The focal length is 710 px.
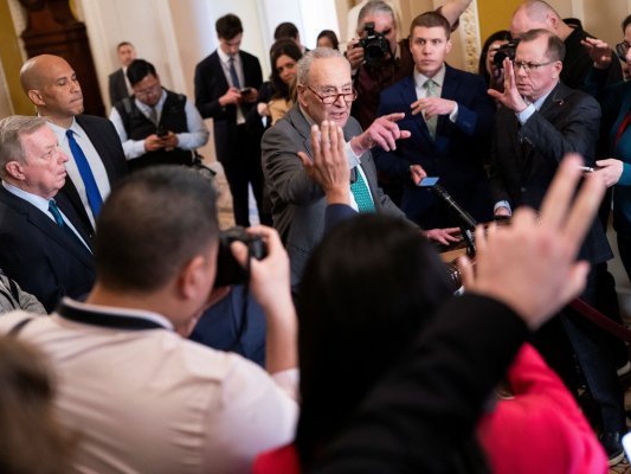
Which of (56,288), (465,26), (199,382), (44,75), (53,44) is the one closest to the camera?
(199,382)

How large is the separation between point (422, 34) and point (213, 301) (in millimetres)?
2059

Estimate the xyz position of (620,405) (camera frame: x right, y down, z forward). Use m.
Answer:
(1.05, 0.58, 2.46)

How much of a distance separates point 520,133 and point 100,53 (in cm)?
574

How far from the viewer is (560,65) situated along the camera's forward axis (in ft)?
8.33

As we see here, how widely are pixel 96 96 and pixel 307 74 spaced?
18.9ft

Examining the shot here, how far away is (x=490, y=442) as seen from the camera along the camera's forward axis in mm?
820

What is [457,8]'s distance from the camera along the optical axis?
367 centimetres

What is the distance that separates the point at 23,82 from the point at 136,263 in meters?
2.35

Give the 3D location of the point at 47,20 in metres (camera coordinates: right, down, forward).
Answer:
(-2.75, -2.22, 7.30)

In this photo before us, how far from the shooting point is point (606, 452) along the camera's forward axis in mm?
2478

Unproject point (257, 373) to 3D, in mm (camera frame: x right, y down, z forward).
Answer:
(-84, 199, 1035)

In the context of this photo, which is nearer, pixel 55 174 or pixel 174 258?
pixel 174 258

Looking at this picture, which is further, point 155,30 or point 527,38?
point 155,30

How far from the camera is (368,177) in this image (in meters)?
2.35

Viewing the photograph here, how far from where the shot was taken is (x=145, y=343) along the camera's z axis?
3.41 ft

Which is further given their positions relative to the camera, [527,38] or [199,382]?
[527,38]

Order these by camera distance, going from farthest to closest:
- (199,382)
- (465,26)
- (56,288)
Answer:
(465,26) → (56,288) → (199,382)

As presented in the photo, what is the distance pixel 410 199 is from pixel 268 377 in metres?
2.14

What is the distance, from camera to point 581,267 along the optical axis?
72cm

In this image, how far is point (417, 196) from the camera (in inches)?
122

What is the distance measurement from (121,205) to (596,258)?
1.79m

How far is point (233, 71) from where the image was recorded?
5.13m
